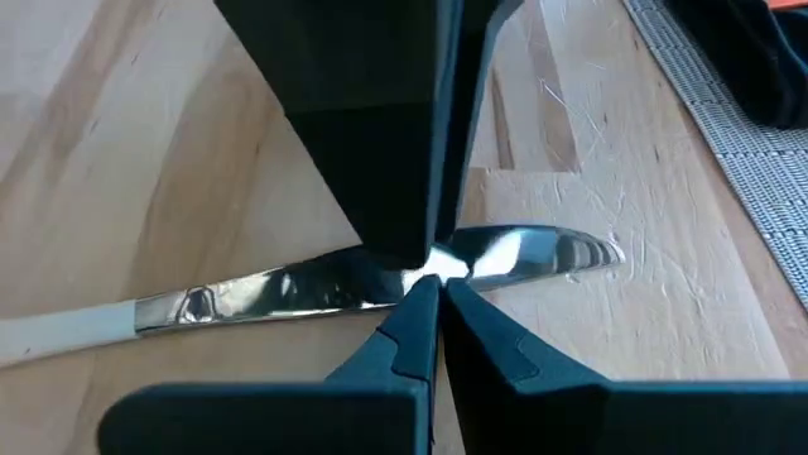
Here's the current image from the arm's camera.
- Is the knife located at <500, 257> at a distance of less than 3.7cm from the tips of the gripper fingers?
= yes
